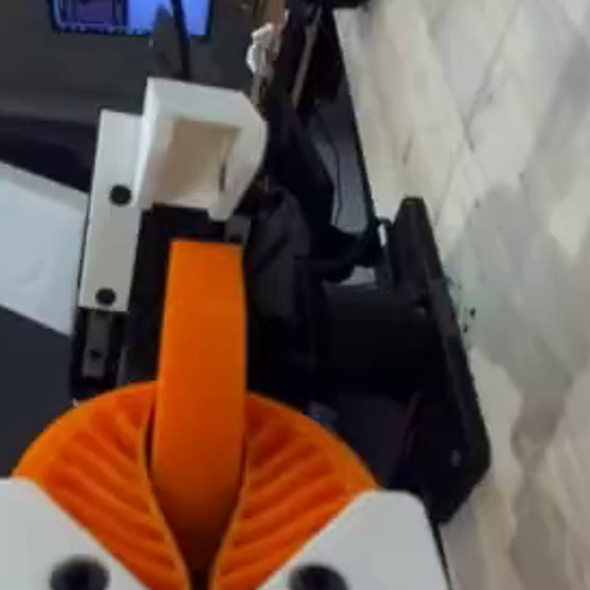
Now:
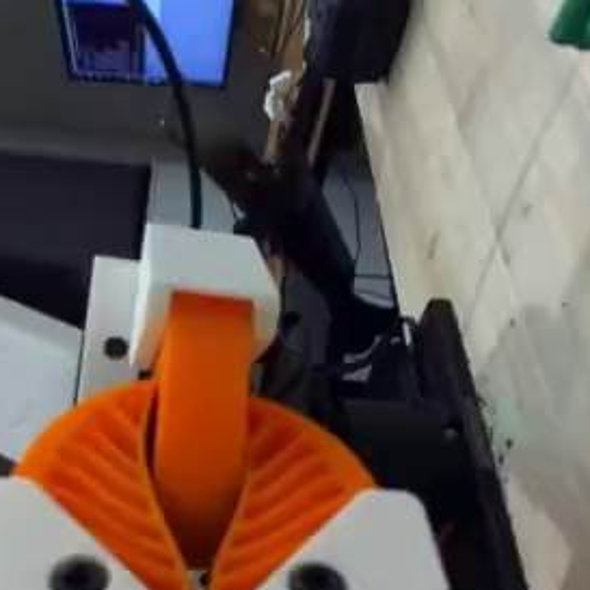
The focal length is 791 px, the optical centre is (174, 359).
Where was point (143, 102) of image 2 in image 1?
[126, 55]
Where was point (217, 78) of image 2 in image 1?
[200, 32]
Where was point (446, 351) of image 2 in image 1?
[417, 241]
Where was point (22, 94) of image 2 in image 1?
[2, 51]
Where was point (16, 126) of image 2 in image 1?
out of view
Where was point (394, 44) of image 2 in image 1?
out of view
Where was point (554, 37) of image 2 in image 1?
out of view
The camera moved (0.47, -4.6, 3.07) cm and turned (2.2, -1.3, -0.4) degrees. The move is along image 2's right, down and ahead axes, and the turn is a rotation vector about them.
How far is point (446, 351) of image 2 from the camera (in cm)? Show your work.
Match in image 1: (417, 241)
Lens distortion: small
Corrected for the turn = (417, 241) rotated by (-2.2, 1.3, 0.4) degrees = (436, 273)
Shift in y = 273 - 351 = -78 px
Pixels from centre = 273 - 359 = -86 px
Depth = (focal length * move down - pixels from centre * move ahead) / shift = (791 * (-4.6) - (-86) * 3.07) / (-78) = (-3638.6 - (-264.02)) / (-78) = -3374.58 / (-78) = 43.3 cm
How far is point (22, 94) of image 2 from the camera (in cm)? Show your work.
Match in image 1: (2, 51)
Lens distortion: small
Corrected for the turn = (2, 51) rotated by (-2.2, 1.3, 0.4) degrees = (25, 86)
Shift in y = 86 - 94 = -8 px, too small to triangulate
Depth by eye: about 338.3 cm
